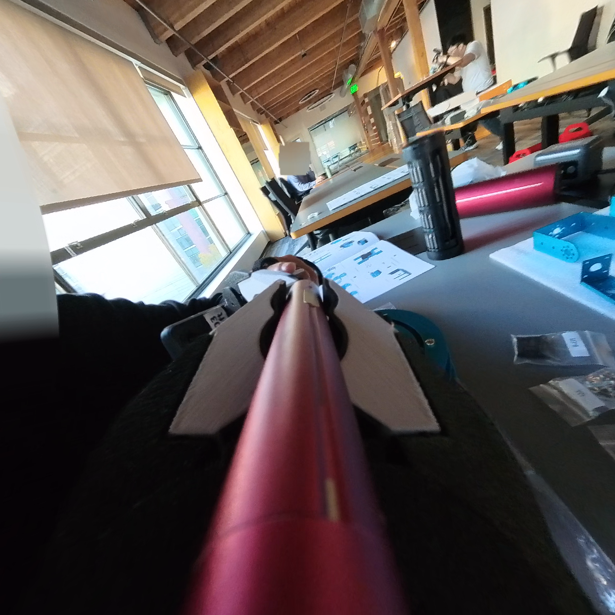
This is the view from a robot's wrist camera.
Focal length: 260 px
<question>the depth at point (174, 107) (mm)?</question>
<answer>4005 millimetres.</answer>
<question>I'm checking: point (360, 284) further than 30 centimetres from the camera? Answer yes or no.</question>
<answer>Yes.</answer>
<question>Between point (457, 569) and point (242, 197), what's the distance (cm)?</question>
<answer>534.8 centimetres.</answer>
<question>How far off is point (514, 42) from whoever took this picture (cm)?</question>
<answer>456.3 centimetres.</answer>
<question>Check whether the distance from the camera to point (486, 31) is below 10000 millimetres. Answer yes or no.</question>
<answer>Yes.</answer>
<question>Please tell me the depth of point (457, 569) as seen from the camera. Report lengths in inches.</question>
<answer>1.6 inches.</answer>
